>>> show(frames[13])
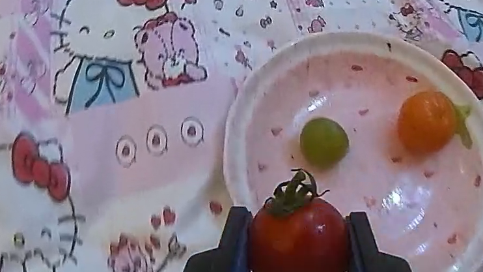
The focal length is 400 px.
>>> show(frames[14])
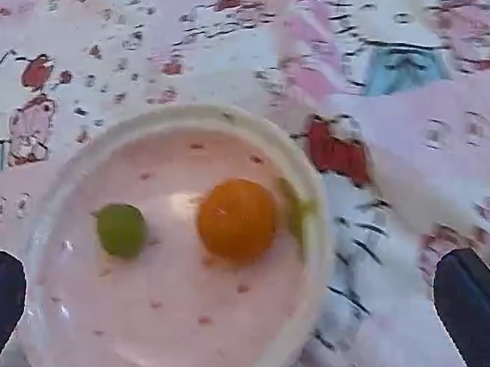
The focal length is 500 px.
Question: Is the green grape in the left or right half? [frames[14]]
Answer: left

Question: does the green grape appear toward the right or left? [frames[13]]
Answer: right

